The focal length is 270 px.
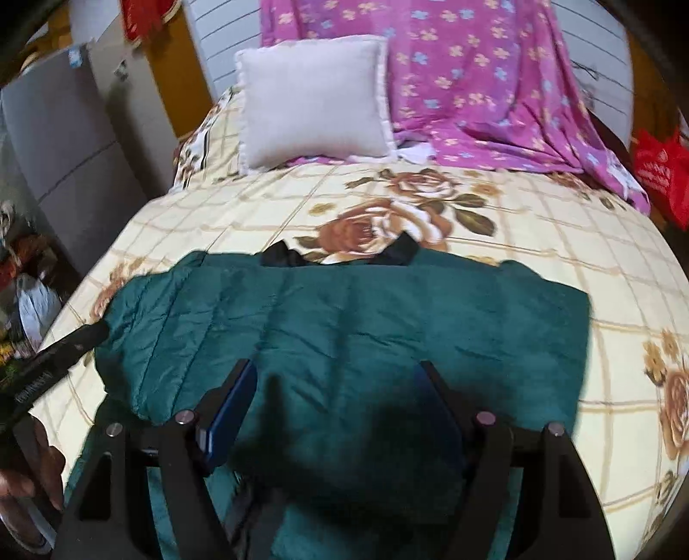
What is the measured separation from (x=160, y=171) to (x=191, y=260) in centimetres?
152.0

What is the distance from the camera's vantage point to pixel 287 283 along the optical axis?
0.711 feet

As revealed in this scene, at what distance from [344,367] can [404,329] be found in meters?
0.045

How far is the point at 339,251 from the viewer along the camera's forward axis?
324 millimetres

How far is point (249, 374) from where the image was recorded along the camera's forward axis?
0.106 metres

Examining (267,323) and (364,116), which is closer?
(267,323)

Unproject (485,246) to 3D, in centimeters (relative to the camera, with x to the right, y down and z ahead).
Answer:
(18.8, -5.9, 28.2)

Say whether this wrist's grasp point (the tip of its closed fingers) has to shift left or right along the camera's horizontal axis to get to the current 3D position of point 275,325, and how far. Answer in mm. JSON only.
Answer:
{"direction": "left", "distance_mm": 43}

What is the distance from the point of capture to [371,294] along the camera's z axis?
189mm

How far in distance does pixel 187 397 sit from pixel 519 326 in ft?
0.782

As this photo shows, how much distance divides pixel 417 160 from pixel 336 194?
0.284 m

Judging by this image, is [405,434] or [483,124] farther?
[483,124]

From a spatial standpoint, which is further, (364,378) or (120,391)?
(120,391)

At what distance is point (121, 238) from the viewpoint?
0.524m

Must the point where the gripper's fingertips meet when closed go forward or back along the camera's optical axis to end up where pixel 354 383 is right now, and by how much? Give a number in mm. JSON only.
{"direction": "forward", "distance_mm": 23}

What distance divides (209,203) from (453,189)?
516mm

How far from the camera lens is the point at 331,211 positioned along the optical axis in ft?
1.292

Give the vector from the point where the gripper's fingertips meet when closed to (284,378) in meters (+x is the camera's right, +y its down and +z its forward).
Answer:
(-0.032, 0.017, 0.033)

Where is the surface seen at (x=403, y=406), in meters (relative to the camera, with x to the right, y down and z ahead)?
(0.039, 0.062, 0.134)

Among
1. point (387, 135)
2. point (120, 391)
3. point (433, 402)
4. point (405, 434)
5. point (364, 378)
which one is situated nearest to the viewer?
point (433, 402)

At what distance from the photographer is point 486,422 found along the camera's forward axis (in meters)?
0.066

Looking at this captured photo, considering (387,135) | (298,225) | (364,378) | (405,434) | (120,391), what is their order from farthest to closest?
(387,135)
(298,225)
(120,391)
(364,378)
(405,434)

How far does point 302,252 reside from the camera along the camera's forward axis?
33.7cm

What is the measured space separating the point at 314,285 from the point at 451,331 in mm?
109

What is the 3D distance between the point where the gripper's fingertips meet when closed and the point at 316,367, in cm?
3.9

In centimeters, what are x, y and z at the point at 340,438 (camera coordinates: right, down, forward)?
(0.4, 8.0, 13.2)

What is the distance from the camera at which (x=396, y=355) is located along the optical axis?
0.156 m
